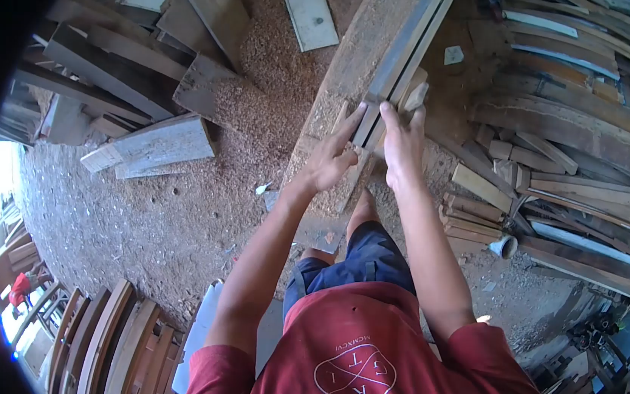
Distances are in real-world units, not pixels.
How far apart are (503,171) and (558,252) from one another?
0.737 meters

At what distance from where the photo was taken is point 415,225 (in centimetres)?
32.1

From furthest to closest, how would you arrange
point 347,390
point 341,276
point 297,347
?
1. point 341,276
2. point 297,347
3. point 347,390

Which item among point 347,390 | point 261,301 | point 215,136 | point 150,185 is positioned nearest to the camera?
point 347,390

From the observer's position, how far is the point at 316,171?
1.249ft

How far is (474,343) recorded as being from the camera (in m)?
0.213

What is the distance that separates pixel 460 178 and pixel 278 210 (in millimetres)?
1255

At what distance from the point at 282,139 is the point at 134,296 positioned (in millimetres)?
2020

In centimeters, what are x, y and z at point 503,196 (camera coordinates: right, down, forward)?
(126.5, -2.6, 119.8)

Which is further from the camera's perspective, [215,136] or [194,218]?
[194,218]

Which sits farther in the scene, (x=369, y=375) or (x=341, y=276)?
(x=341, y=276)

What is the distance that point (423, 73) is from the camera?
0.355 meters

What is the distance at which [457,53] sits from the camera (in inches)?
39.71

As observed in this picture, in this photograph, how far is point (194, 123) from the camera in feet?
3.101

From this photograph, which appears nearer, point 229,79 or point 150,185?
point 229,79

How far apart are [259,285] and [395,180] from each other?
26.4 cm

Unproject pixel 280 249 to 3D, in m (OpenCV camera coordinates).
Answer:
(-0.057, 0.084, 0.373)

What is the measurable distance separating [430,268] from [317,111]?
43.3 centimetres

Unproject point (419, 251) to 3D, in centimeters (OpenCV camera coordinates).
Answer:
(16.0, 8.4, 32.6)

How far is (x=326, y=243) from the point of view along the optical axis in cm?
64.5

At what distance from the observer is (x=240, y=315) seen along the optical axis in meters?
0.299

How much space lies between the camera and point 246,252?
1.204 feet

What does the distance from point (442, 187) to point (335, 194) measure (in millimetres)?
966
